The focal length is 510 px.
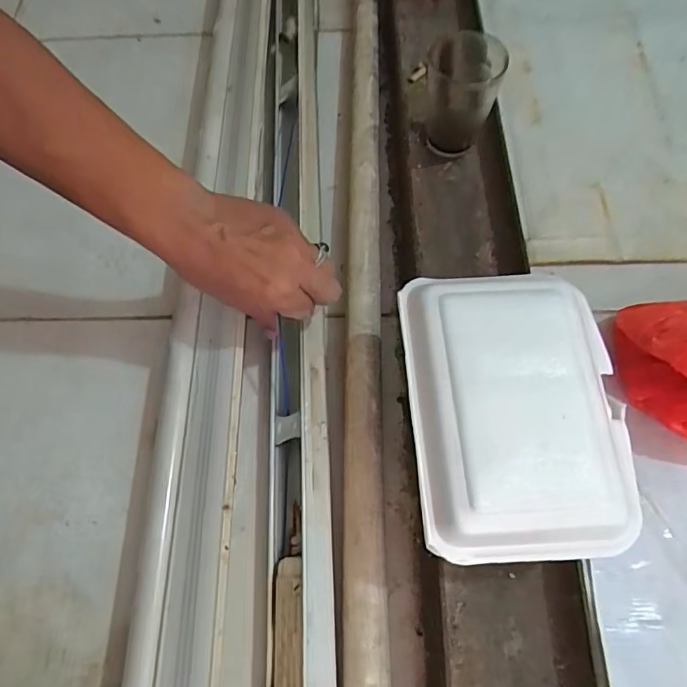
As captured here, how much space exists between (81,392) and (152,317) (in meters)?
0.091

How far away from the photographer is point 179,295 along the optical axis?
0.476m

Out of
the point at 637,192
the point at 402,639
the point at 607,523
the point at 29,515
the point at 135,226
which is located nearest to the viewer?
the point at 607,523

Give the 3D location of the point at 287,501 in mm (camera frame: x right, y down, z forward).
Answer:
(-43, 121, 383)

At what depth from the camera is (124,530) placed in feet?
1.298

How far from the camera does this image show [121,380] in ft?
1.476

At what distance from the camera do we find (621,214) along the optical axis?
1.613 feet

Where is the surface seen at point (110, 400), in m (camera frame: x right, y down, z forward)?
(-0.205, 0.050, 0.442)

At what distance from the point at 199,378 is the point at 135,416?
0.257 feet

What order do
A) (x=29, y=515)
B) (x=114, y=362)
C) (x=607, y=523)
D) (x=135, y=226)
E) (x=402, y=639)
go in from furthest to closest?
(x=114, y=362) → (x=29, y=515) → (x=402, y=639) → (x=135, y=226) → (x=607, y=523)

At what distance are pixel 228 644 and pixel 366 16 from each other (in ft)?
2.052

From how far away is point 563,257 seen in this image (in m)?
0.479

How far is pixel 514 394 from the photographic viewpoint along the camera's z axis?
30.1cm

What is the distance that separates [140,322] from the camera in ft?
1.555

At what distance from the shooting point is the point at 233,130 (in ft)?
1.798

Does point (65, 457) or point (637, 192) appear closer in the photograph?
point (65, 457)

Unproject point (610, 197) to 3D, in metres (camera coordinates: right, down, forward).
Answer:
(0.261, -0.143, 0.500)

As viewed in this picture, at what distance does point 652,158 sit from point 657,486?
0.341m

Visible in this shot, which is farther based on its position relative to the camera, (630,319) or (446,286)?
(630,319)

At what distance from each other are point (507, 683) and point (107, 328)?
0.428 meters

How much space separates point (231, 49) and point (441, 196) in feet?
0.896

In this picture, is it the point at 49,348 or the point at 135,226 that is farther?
the point at 49,348

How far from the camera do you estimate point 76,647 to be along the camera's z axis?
369 millimetres
